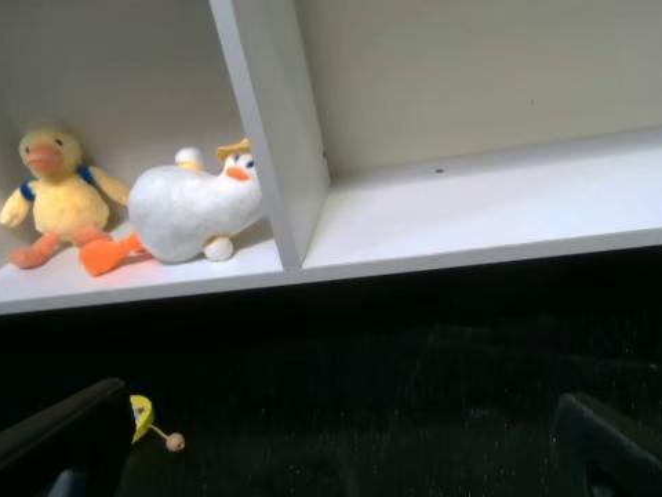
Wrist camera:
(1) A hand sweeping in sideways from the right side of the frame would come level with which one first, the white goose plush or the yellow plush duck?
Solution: The white goose plush
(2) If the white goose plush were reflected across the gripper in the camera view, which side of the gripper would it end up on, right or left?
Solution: Right
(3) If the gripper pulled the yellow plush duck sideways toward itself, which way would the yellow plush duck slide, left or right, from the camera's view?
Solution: Right
